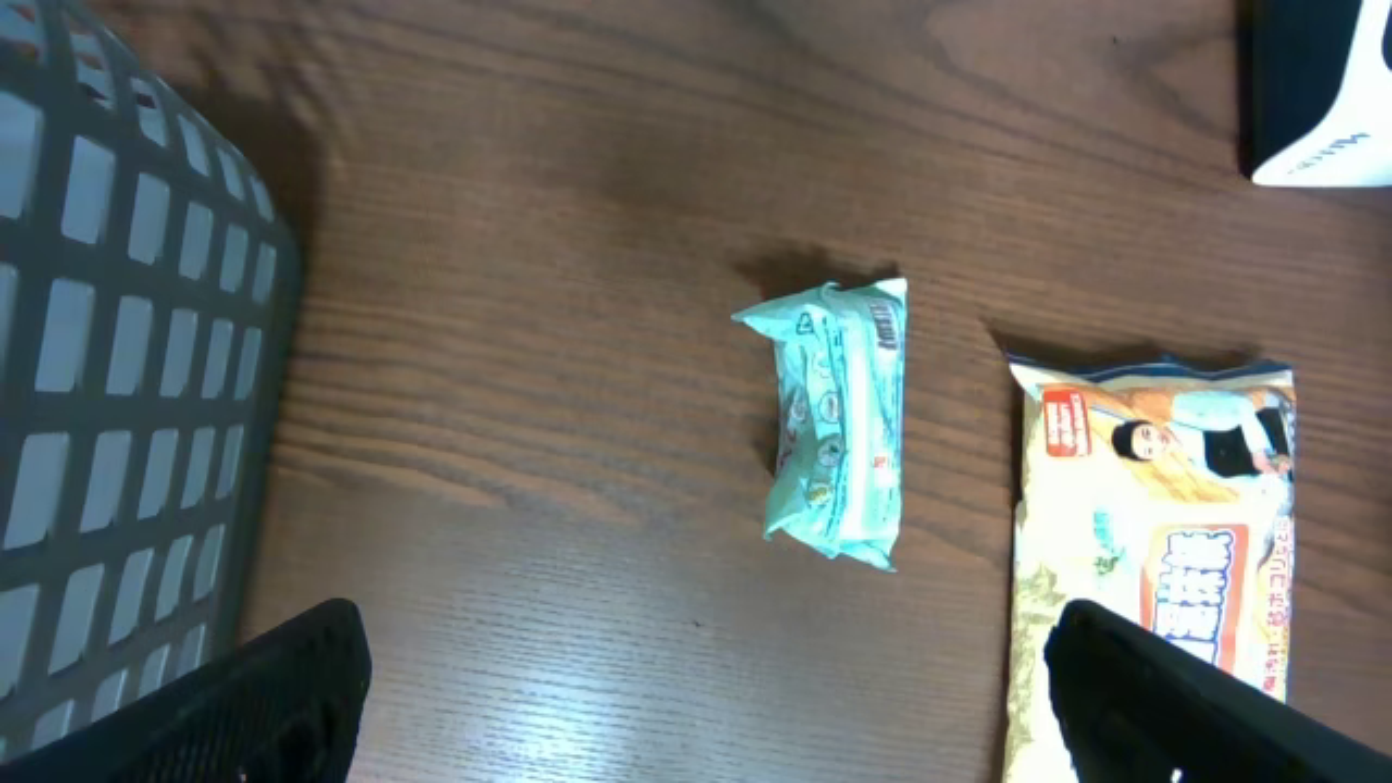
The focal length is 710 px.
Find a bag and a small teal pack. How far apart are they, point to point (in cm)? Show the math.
Bag: pixel (1158, 470), depth: about 29.0 cm
Small teal pack: pixel (834, 327), depth: about 28.1 cm
Offset in the image plane: about 14.8 cm
Depth offset = 29.0 - 28.1 = 0.9 cm
Straight-line distance = sqrt(offset in the image plane^2 + depth offset^2) = sqrt(14.8^2 + 0.9^2) = 14.8 cm
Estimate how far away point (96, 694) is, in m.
0.201
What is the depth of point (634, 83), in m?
0.326
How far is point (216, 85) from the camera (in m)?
0.315
